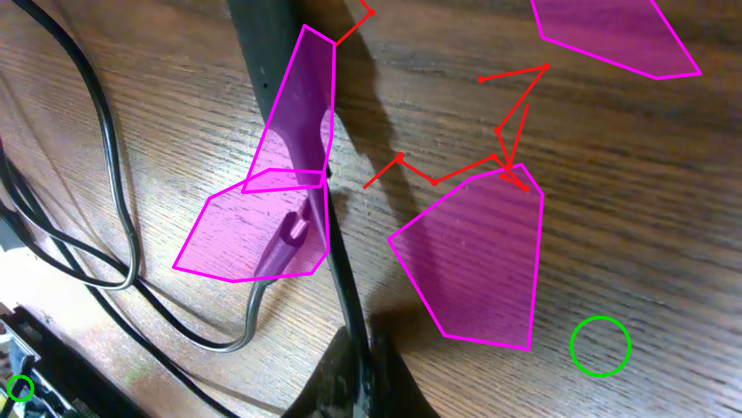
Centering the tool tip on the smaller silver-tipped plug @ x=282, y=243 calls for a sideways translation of 0.8 inches to the left.
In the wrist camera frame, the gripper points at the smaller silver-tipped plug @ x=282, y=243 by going up.
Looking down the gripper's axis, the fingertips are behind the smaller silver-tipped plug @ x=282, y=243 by 0.4 inches.
